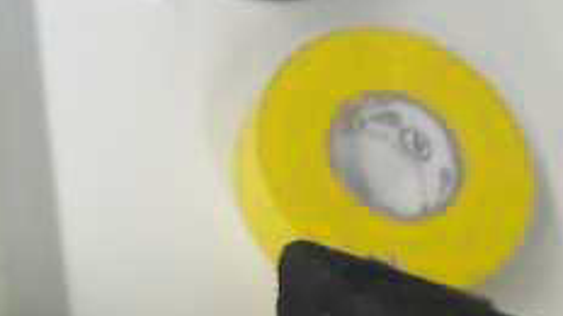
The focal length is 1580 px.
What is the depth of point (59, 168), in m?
0.393
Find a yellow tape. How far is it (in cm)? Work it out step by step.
Position in the image: (353, 83)
Edge pixels: (243, 129), (533, 176)
Span in pixels = √((533 - 243)² + (176 - 129)²) = 294 px
Actual span ≈ 7.5 cm
Depth = focal length · actual span / span in pixels = 1580 · 7.5 / 294 = 40.3 cm
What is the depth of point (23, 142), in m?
0.394
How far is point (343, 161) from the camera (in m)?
0.396
